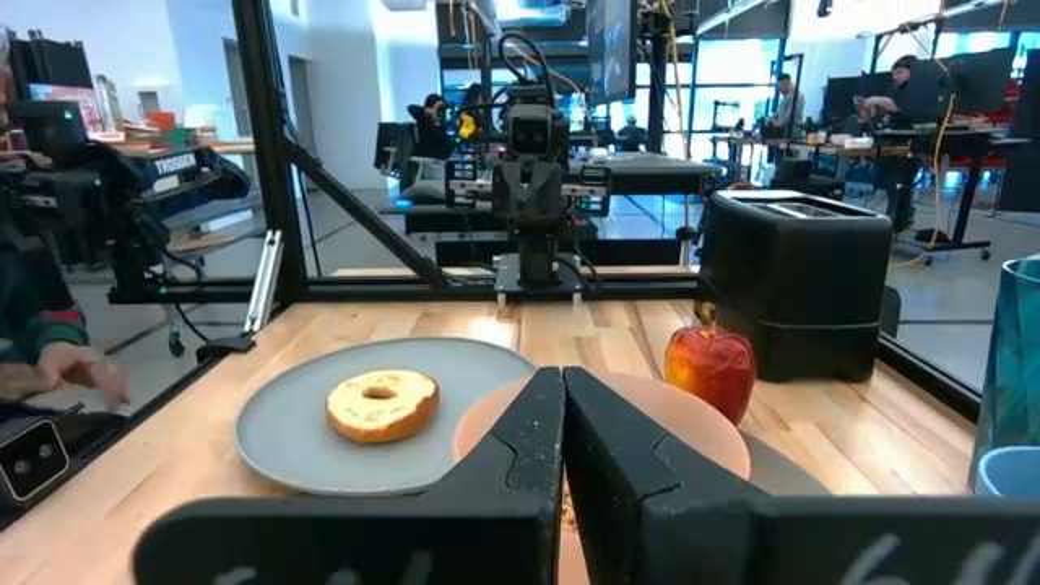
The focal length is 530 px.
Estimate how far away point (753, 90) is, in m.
4.70
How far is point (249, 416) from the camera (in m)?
0.44
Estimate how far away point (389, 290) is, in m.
0.78
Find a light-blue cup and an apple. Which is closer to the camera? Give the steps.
Light-blue cup: pixel (1009, 465), depth: about 24.8 cm
Apple: pixel (709, 356), depth: about 40.6 cm
Compare the depths: 24.8 < 40.6
Closer: light-blue cup
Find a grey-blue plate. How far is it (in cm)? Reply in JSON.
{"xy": [294, 449], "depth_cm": 41.0}
